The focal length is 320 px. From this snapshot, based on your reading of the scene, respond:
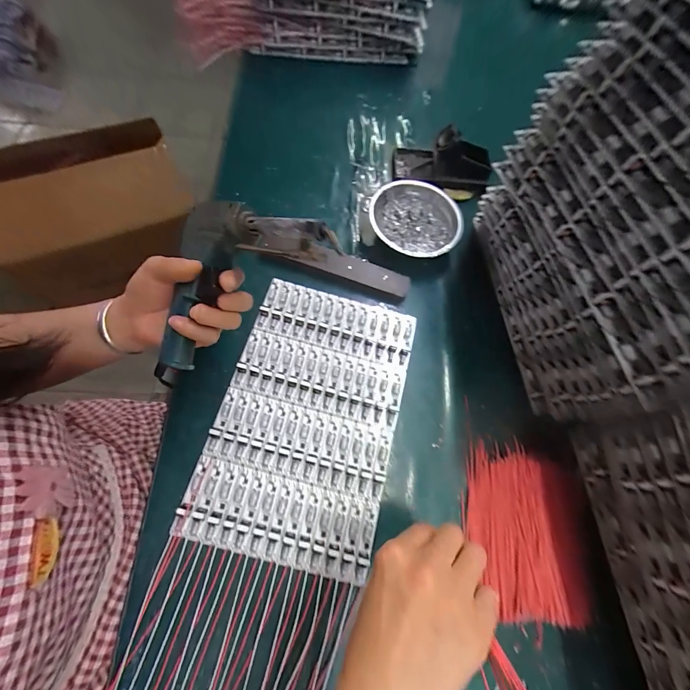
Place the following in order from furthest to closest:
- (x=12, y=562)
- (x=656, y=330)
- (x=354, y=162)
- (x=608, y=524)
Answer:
(x=354, y=162), (x=608, y=524), (x=656, y=330), (x=12, y=562)

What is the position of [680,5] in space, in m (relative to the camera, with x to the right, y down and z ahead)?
(0.202, -0.204, 0.192)

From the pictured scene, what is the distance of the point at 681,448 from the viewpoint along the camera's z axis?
262mm

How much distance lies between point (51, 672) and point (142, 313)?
10.90 inches

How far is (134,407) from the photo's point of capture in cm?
46.5

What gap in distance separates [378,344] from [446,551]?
22.3 cm

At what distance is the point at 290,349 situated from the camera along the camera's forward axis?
15.27 inches

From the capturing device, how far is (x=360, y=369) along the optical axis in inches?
15.18

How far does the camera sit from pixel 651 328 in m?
0.25

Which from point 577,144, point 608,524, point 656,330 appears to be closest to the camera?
point 656,330

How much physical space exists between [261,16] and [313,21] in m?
0.10

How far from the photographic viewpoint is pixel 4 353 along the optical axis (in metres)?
0.22

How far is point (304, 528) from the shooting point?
1.049 ft

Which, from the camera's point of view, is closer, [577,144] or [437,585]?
[437,585]

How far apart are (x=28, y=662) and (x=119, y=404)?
312 millimetres

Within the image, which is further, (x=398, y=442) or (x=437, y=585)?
(x=398, y=442)

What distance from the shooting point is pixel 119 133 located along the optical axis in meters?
0.95

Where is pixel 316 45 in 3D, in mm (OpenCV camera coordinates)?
(-55, -584, 622)

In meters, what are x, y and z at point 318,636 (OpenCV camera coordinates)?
(-0.024, 0.268, 0.293)

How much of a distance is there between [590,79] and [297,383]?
0.38 meters

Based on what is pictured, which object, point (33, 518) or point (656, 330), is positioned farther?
point (656, 330)

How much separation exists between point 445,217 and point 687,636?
1.560 feet

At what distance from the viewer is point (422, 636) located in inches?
7.30
